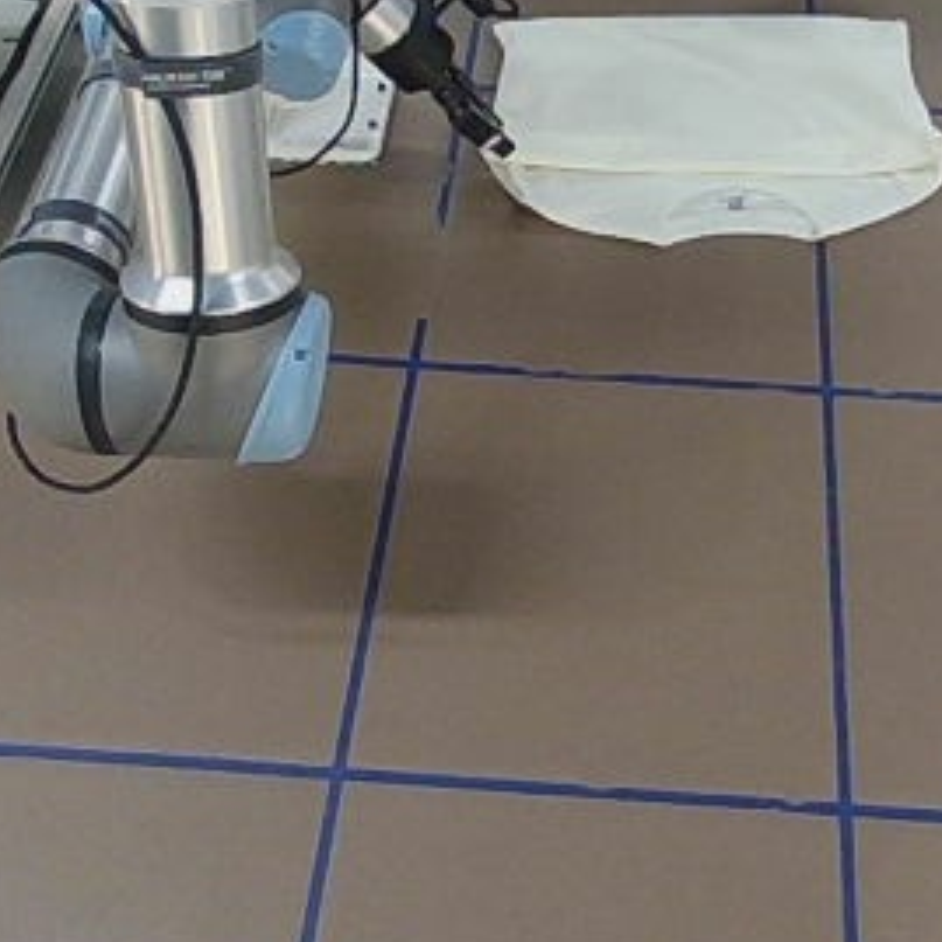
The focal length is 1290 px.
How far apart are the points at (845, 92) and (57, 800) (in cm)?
106.1
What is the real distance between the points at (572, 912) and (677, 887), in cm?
8.1
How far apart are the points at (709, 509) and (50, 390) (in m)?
0.568
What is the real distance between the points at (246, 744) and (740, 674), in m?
0.403
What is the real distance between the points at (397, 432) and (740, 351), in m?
0.341
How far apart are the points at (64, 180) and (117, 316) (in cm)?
17.6
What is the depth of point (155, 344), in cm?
82.4
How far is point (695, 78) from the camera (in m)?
1.474
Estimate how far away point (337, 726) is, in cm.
104.1
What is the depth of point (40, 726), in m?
1.041
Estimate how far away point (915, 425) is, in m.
1.216
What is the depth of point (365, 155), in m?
1.405
